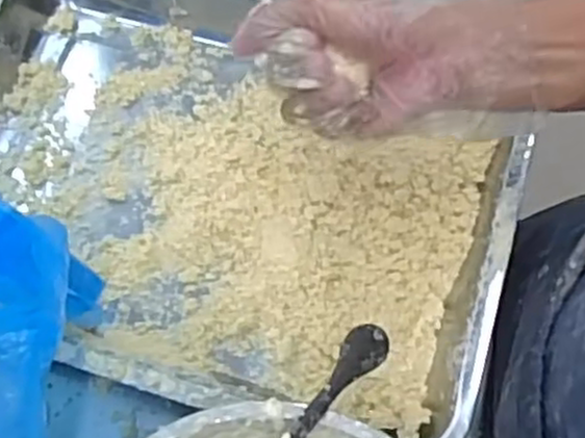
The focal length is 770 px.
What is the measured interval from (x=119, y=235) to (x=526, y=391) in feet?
0.905

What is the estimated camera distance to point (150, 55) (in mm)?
564

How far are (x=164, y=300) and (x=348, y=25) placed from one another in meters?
0.212

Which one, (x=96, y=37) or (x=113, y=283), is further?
(x=96, y=37)

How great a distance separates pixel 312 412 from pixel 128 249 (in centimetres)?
17.9

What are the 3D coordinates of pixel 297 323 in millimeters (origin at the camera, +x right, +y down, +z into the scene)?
(2, 66, 488)

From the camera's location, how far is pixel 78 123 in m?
0.549

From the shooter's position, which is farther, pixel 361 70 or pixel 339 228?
pixel 339 228

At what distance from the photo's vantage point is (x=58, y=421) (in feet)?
1.543

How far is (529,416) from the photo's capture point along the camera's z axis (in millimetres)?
374

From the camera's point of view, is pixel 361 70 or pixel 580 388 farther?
pixel 361 70

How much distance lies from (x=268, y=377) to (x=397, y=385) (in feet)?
0.260

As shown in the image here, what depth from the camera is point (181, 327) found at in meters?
0.488

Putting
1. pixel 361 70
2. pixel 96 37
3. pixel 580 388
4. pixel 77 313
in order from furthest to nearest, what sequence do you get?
1. pixel 96 37
2. pixel 77 313
3. pixel 361 70
4. pixel 580 388

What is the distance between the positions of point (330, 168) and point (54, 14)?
248 mm

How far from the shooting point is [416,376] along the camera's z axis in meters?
0.477

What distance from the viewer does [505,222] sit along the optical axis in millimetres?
476

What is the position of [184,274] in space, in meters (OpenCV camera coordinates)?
(-0.071, 0.036, 0.502)

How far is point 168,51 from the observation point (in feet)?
1.860

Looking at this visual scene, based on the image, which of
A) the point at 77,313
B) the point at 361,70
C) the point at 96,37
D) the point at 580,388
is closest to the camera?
the point at 580,388

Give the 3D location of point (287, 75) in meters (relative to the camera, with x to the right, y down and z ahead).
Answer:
(-0.003, -0.078, 0.416)

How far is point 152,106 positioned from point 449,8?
0.780 ft

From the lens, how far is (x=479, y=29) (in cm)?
39.7
